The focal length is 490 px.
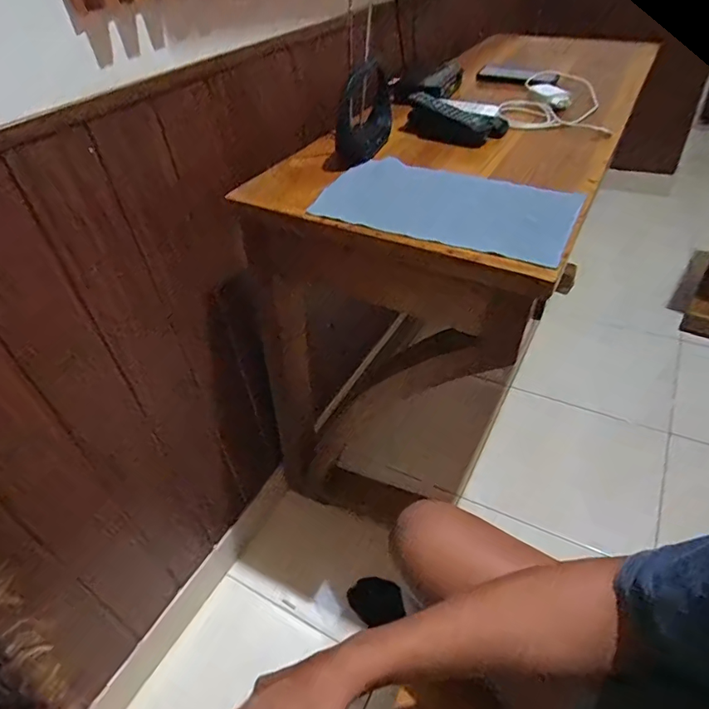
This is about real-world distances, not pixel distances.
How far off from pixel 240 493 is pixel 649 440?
1.005m

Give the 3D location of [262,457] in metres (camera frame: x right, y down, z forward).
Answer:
(-0.194, 0.218, 1.034)

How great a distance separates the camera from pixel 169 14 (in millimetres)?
594

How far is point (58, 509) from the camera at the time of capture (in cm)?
64.6

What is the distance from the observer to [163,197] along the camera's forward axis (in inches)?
26.23

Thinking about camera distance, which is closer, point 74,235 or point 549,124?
point 74,235

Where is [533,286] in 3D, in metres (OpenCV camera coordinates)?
(0.191, -0.072, 0.522)

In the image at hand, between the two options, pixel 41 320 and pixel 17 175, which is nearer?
pixel 17 175

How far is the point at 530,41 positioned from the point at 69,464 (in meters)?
1.128

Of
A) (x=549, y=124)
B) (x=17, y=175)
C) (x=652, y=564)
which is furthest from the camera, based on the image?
(x=549, y=124)

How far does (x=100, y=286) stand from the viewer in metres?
0.609

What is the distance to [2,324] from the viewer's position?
520 mm

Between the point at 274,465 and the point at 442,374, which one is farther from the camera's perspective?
the point at 274,465

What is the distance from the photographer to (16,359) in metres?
0.543

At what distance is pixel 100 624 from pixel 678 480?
131.7 cm

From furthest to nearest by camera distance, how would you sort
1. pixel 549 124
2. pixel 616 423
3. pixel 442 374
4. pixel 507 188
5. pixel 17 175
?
pixel 616 423 > pixel 549 124 > pixel 442 374 > pixel 507 188 > pixel 17 175

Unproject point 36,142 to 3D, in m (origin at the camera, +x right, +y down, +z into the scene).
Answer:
(-0.331, -0.220, 0.509)

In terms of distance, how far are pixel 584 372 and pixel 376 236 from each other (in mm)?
1311

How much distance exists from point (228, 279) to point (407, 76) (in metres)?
0.667

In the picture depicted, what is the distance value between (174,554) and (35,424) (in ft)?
1.243

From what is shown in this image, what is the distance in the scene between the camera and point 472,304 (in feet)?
1.922

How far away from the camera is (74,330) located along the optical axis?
1.957 feet

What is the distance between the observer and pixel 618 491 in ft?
4.290
